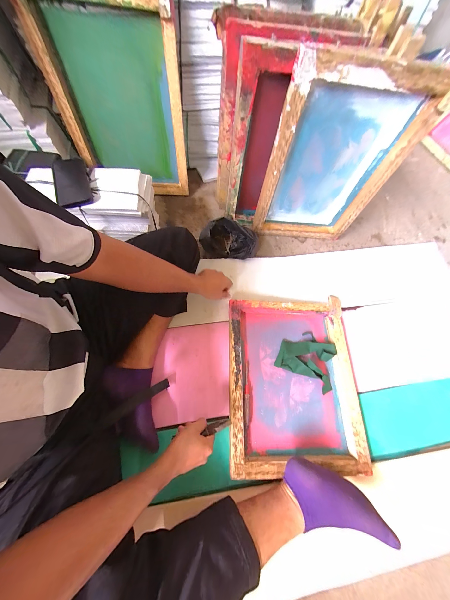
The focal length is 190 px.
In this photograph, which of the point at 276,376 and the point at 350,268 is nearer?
the point at 276,376

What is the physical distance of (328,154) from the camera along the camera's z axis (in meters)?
0.53

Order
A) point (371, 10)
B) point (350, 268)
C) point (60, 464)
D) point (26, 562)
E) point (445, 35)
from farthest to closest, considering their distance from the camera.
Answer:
point (445, 35)
point (350, 268)
point (371, 10)
point (60, 464)
point (26, 562)

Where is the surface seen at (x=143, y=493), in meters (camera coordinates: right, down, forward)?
(-0.138, 0.326, 0.320)

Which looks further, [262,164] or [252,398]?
[262,164]

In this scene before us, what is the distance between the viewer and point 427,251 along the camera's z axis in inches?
30.14

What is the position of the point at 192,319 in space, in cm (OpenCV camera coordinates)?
(-10.5, 6.3, 62.0)

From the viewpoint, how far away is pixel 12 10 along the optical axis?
0.44 meters

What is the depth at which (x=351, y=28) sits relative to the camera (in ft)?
1.36

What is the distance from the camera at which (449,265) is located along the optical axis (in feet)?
2.53

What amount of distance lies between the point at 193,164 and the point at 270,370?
2.948 ft

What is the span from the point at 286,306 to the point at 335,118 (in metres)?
0.49

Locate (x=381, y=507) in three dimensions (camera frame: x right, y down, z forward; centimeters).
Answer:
(39.7, 52.6, 48.1)

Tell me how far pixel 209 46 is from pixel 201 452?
101.6cm

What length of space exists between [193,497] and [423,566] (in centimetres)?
58.4

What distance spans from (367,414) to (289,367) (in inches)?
10.40

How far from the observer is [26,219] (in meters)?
0.23

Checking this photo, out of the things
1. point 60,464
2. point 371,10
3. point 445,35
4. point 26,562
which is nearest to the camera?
point 26,562

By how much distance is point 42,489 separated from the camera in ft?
1.04

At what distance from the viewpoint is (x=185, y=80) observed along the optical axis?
601mm

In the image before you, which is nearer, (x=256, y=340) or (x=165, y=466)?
(x=165, y=466)

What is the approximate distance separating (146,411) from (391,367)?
2.490 feet

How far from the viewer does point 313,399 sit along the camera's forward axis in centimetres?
56.6
